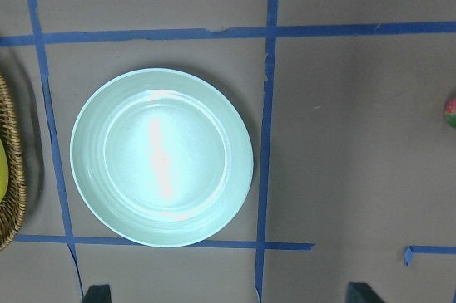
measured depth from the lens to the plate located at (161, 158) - 0.429 m
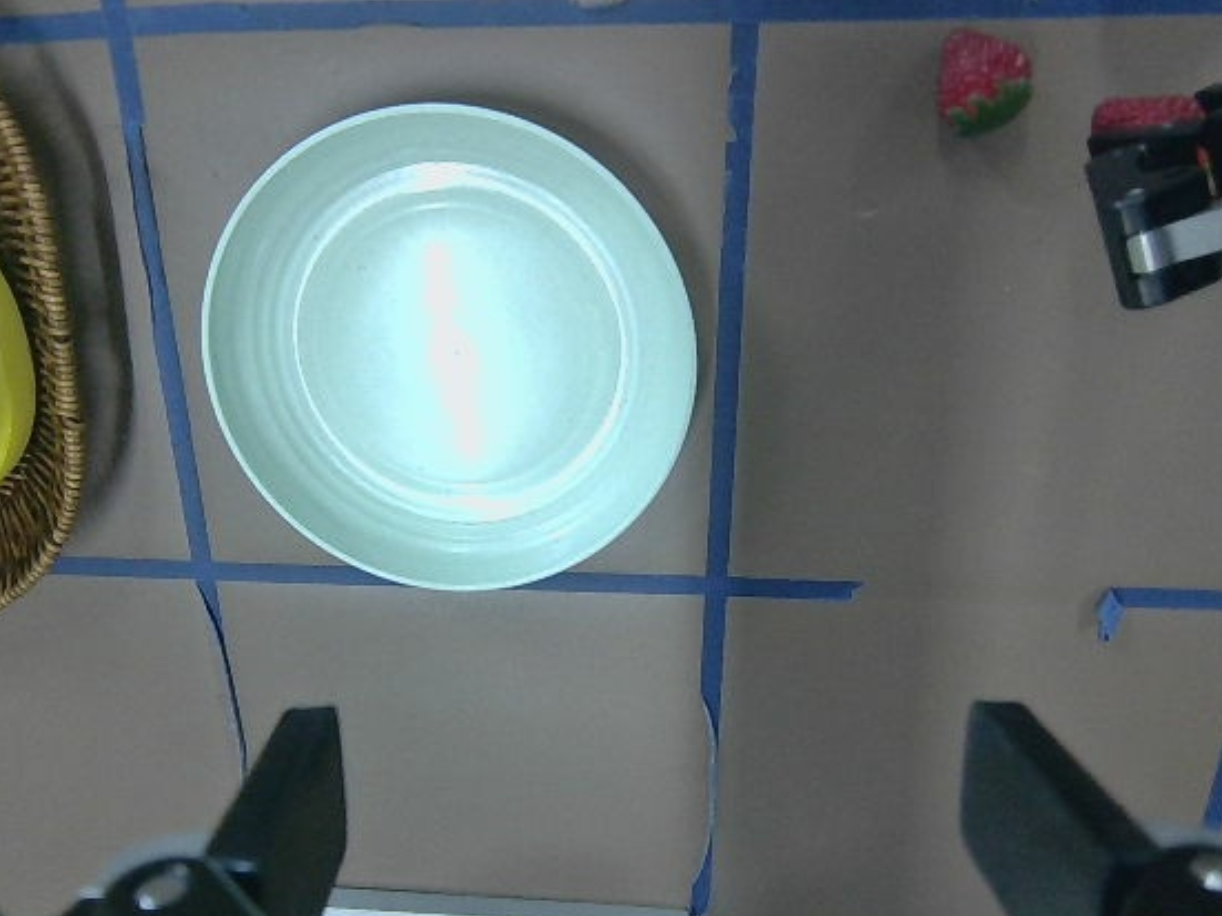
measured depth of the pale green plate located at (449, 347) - 0.423 m
